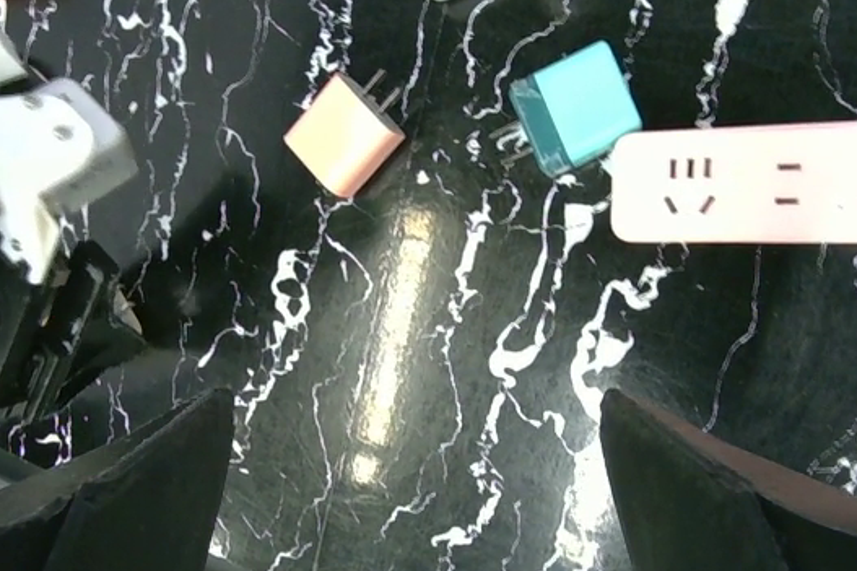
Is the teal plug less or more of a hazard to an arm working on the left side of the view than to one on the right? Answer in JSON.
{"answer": "less"}
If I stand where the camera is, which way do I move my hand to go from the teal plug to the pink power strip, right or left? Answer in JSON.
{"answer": "right"}
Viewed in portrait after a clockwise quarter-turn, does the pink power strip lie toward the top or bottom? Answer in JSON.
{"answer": "bottom"}
